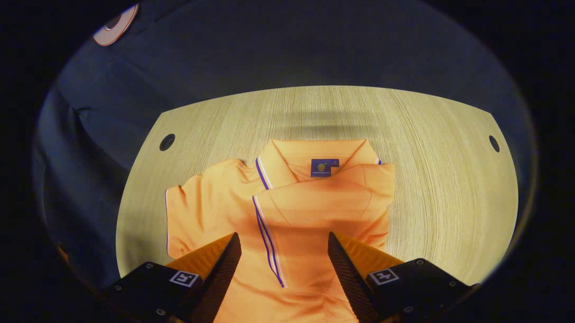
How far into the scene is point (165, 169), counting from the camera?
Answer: About 30.3 centimeters.
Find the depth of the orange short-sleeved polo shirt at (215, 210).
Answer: About 23.0 centimeters.
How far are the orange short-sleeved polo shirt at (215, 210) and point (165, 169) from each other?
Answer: About 18.9 centimeters.
